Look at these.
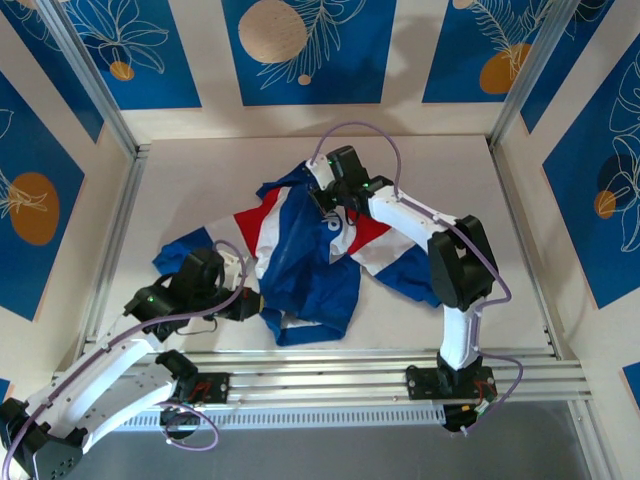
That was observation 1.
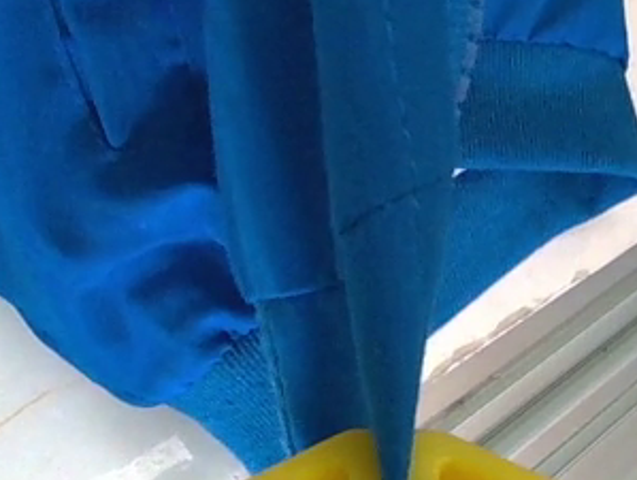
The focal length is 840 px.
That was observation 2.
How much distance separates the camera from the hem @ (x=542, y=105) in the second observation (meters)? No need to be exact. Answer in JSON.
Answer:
{"result_m": 0.26}
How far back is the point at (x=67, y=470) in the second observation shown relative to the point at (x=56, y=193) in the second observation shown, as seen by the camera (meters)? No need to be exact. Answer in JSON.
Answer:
{"result_m": 0.04}
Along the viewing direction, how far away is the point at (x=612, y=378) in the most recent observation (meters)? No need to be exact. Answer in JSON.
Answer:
{"result_m": 0.31}
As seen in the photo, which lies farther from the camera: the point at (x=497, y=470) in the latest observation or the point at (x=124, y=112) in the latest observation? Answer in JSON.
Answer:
{"result": "point at (x=124, y=112) in the latest observation"}
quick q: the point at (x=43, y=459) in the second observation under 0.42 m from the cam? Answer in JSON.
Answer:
{"result": true}
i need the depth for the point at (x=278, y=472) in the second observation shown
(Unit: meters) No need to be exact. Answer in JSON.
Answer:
{"result_m": 0.08}
